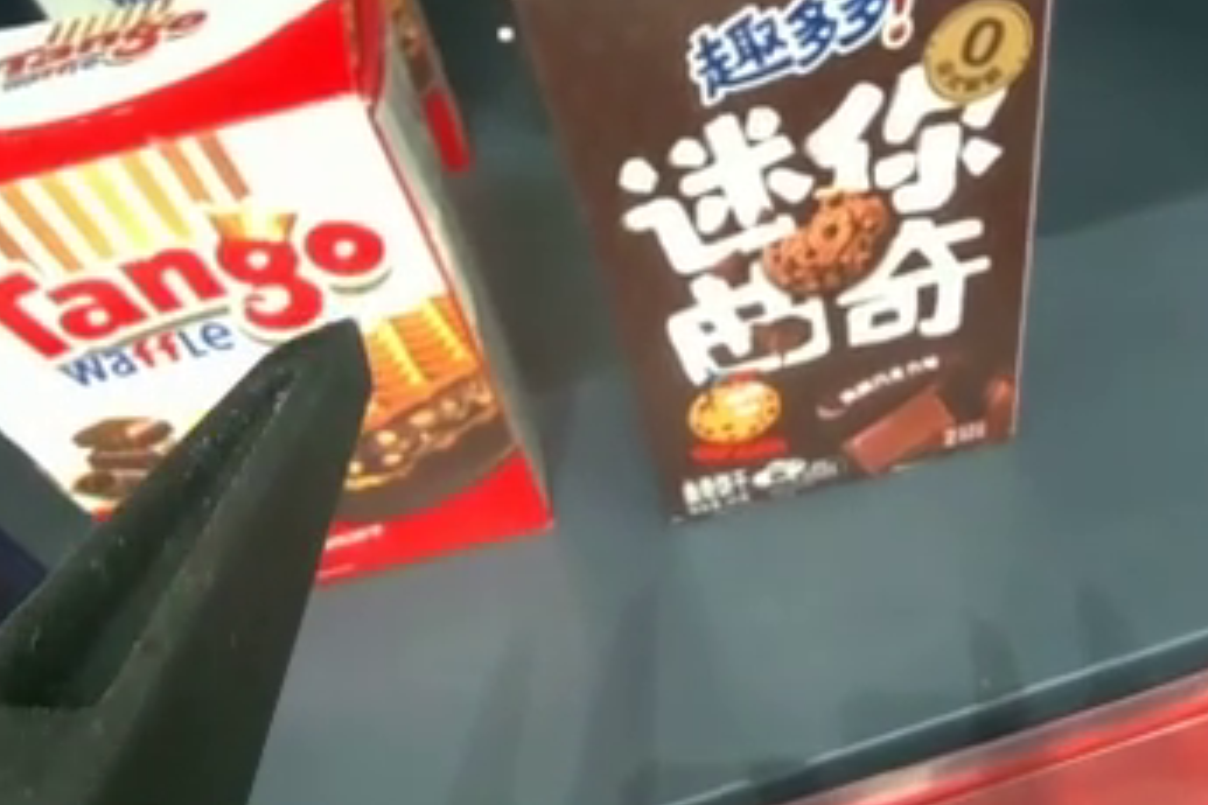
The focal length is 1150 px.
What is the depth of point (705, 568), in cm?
28.7
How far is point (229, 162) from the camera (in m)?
0.194
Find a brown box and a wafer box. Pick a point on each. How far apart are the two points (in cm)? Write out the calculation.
Brown box: pixel (775, 145), depth: about 20.9 cm
Wafer box: pixel (162, 285), depth: about 21.2 cm
Offset in the image plane: about 11.7 cm
Depth offset = 21.2 - 20.9 = 0.3 cm
Total distance = sqrt(offset in the image plane^2 + depth offset^2) = sqrt(11.7^2 + 0.3^2) = 11.7 cm
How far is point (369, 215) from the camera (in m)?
0.209
